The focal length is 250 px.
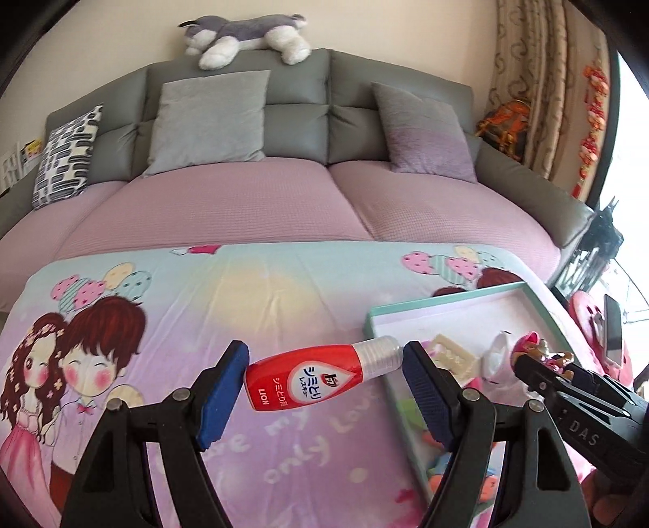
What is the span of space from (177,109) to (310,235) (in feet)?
2.217

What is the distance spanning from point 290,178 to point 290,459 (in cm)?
60.2

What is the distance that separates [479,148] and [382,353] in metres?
1.325

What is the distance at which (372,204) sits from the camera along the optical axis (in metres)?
0.569

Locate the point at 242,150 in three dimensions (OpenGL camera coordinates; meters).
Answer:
(-0.247, 0.394, -0.662)

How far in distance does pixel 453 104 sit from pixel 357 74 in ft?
1.609

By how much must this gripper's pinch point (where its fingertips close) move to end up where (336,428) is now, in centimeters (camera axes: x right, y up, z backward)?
(1.2, -9.4, -5.8)

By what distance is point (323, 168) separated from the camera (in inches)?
31.60

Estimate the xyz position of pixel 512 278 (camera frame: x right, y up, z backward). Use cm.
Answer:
(34.5, 0.3, -36.0)

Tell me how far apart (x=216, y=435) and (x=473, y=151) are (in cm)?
133.6

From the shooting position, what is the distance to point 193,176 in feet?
1.866

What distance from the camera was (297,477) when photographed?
0.153 m

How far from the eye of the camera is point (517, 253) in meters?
0.540

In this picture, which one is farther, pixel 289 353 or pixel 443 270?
pixel 443 270

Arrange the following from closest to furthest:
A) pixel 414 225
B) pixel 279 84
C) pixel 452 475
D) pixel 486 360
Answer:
pixel 452 475 < pixel 486 360 < pixel 414 225 < pixel 279 84

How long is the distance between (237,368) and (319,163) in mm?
871

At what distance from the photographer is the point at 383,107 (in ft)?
2.418

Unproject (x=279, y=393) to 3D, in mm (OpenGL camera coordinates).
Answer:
(-18, -48, -96)

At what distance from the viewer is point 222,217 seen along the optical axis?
0.435 metres

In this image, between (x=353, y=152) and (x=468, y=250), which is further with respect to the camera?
(x=353, y=152)

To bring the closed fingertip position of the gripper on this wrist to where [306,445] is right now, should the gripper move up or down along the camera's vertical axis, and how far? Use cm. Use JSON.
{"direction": "down", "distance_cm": 10.4}

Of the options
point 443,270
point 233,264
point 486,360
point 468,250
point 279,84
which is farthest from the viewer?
point 279,84

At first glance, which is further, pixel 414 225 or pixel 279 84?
pixel 279 84

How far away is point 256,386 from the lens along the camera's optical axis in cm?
9.5

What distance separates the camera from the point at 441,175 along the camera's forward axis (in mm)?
783

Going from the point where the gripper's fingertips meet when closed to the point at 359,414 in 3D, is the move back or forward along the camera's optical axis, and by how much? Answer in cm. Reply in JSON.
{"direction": "forward", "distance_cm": 6.8}

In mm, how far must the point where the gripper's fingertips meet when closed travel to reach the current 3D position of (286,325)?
140
